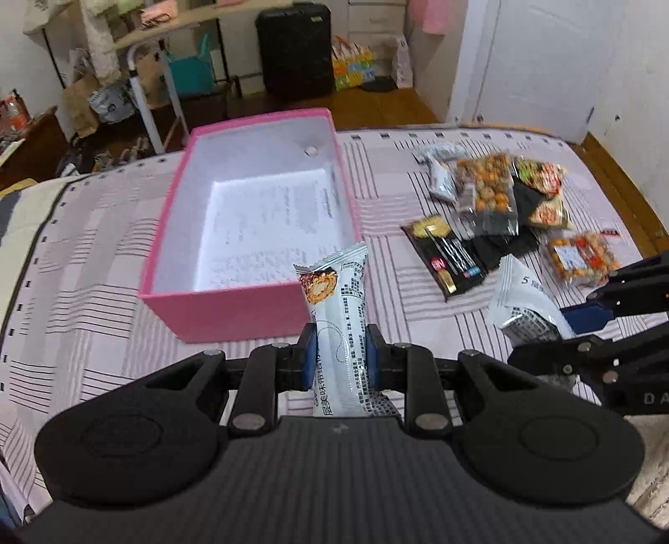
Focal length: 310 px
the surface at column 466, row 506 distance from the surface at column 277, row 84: 1707 mm
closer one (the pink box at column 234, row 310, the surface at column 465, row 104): the pink box at column 234, row 310
